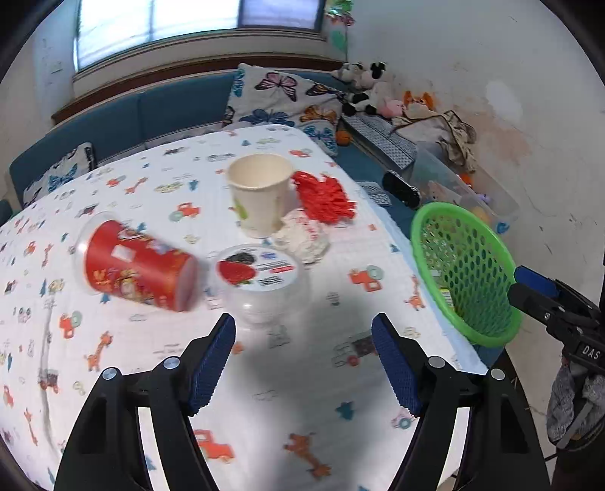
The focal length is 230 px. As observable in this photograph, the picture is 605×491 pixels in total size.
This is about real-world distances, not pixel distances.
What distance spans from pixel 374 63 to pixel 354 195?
110.8 centimetres

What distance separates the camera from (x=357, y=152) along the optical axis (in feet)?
3.621

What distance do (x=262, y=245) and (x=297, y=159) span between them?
0.761 feet

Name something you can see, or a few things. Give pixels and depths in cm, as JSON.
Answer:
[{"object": "plastic tub", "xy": [257, 280], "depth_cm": 19.2}]

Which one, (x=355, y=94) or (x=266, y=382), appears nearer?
(x=266, y=382)

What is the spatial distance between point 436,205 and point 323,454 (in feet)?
1.323

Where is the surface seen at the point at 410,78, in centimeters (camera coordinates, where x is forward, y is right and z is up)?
(86.1, 57.7, 94.7)

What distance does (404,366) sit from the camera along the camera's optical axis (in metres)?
0.075

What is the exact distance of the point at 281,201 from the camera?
24.6 cm

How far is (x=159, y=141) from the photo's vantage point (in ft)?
3.040

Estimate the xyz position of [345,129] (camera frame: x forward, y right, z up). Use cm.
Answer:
(116.8, 24.9, 72.7)

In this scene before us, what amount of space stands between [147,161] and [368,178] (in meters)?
0.857

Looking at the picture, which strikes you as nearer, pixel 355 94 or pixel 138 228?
pixel 138 228

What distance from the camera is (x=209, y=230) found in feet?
0.907

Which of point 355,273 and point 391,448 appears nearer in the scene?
point 391,448

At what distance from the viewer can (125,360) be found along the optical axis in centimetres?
16.4

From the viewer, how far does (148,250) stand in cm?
17.2

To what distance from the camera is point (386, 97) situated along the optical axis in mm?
956
